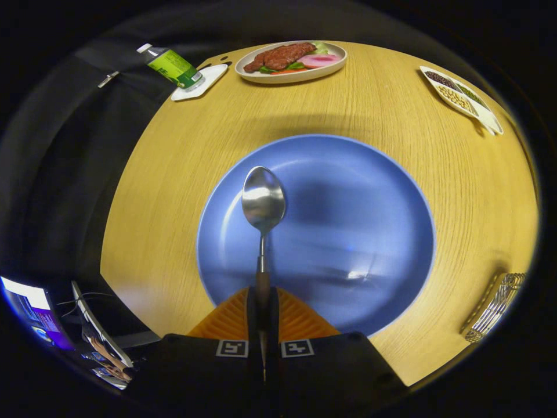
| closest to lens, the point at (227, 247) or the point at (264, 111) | the point at (227, 247) |
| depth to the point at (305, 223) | 16 cm |
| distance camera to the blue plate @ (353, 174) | 16 cm |
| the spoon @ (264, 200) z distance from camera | 17 cm |
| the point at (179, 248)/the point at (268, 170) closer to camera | the point at (268, 170) |
